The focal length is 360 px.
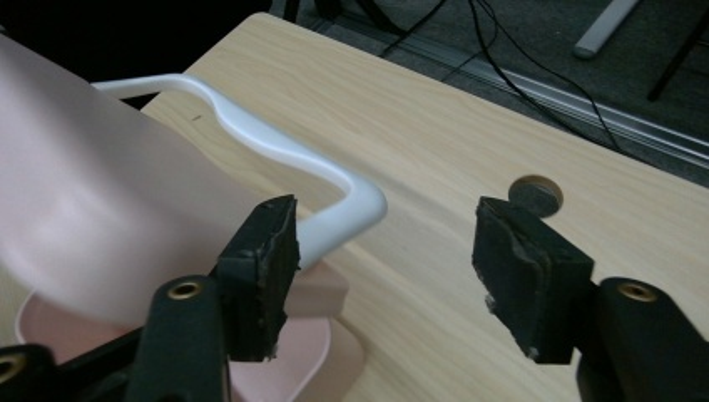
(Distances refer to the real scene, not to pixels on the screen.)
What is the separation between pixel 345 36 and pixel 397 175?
1312 mm

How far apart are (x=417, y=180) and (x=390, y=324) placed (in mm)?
153

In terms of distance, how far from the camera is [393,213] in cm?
38.1

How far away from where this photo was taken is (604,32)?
1192 mm

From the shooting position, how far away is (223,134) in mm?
498

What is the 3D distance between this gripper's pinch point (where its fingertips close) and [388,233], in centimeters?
26.1

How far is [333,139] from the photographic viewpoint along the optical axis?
448mm

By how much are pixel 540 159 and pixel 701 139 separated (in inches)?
38.62

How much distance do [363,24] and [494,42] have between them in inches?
21.37

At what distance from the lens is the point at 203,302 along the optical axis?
0.063m

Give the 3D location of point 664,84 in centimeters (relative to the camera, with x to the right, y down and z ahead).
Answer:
(88.0, -32.7, 102.1)

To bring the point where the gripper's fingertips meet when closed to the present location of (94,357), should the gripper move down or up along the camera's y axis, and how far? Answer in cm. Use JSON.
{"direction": "down", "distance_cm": 2.1}

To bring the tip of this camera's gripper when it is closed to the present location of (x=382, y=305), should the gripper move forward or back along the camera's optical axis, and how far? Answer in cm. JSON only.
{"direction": "forward", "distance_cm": 22.6}

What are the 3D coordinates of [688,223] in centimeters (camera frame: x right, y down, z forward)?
(28.8, 2.0, 31.1)

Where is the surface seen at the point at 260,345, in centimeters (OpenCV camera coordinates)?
(-1.9, 2.9, 7.3)

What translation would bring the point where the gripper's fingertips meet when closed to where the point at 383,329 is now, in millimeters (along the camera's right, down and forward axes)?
(18, 110, 216)

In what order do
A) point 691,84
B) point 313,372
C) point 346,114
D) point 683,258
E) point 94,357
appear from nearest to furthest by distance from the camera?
point 94,357 < point 313,372 < point 683,258 < point 346,114 < point 691,84

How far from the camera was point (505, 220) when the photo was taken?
8.6cm

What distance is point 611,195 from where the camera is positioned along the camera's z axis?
1.110ft

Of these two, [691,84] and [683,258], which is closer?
[683,258]

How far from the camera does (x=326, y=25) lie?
159.1cm

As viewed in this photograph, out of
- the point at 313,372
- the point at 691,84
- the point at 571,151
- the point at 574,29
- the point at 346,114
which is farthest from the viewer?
the point at 574,29

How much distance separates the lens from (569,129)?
108.3cm

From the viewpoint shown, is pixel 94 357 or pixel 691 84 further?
pixel 691 84

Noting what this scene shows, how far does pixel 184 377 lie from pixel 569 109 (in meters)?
1.308

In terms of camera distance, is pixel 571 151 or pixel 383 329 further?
pixel 571 151

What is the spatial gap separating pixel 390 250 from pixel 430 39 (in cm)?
127.0
